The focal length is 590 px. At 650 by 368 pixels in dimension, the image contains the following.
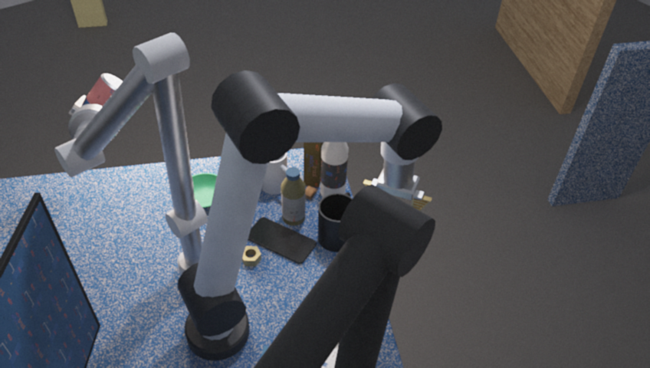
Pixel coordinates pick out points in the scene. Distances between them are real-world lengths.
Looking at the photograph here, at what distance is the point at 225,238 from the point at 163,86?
0.816 feet

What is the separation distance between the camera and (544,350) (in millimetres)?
2085

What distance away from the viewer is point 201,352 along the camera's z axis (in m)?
1.069

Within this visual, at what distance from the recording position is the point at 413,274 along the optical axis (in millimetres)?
2309

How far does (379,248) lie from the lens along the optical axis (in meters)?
0.450

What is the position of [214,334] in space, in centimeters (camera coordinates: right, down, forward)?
(-19.5, 26.6, 103.3)

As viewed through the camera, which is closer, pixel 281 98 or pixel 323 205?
pixel 281 98

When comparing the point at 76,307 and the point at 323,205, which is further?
the point at 323,205

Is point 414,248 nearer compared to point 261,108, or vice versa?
point 414,248

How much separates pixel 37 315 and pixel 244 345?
406 mm

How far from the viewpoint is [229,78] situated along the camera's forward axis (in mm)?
815

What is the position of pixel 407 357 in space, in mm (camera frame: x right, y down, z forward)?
(289, 608, 2053)

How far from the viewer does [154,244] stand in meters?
1.278

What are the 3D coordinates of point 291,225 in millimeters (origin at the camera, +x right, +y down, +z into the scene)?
(-75, 95, 1327)

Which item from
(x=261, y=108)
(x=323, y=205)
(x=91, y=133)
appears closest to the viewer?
(x=261, y=108)

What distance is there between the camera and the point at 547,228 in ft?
8.185

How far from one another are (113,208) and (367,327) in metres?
0.983

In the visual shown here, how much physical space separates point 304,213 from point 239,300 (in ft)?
1.162

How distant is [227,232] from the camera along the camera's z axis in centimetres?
90.6

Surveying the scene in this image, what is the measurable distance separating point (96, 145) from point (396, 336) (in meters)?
1.460

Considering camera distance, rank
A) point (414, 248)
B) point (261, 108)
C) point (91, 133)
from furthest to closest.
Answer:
point (91, 133)
point (261, 108)
point (414, 248)

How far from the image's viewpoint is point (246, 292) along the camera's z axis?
1.197 m

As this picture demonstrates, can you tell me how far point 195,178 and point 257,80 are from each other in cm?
63.5
